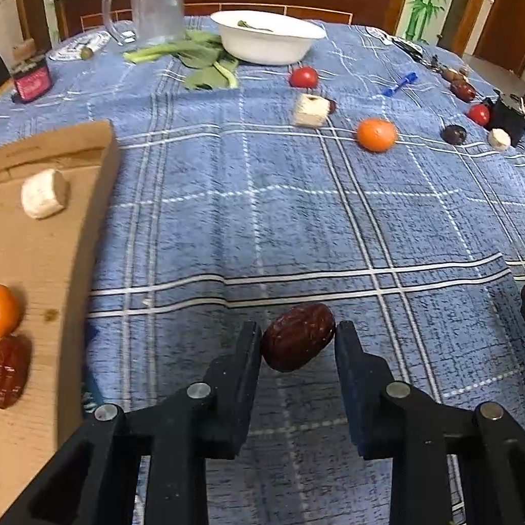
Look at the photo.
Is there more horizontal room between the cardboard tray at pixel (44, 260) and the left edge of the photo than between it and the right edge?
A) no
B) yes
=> A
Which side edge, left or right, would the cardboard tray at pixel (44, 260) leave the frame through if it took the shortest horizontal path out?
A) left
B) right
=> A
